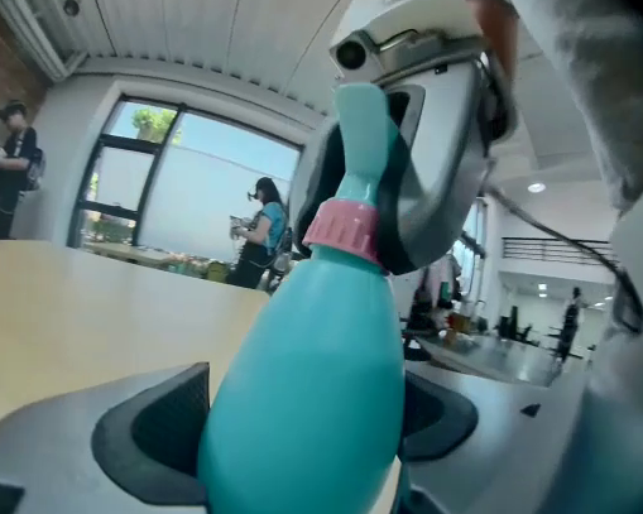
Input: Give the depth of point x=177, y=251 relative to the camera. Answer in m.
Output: 1.834 m.
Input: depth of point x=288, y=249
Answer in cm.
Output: 150.2 cm.
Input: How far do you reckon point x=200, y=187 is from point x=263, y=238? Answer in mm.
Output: 1350 mm.
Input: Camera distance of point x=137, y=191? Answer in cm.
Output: 155.6 cm.
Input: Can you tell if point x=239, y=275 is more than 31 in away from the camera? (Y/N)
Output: Y.
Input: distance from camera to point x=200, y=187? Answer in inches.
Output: 76.2 in.
